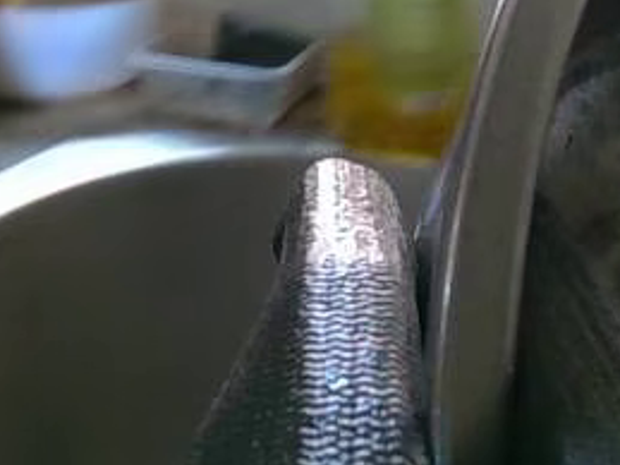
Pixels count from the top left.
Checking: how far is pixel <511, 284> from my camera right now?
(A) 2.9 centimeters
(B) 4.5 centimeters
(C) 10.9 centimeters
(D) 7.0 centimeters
D
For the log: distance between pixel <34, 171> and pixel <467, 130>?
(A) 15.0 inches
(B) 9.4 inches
A
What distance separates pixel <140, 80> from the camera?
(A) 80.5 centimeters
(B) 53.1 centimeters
B
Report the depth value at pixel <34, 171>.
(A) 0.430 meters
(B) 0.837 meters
A
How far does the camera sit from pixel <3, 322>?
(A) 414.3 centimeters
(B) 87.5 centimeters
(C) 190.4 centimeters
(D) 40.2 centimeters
D
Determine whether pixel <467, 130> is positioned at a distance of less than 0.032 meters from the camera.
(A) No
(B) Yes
A
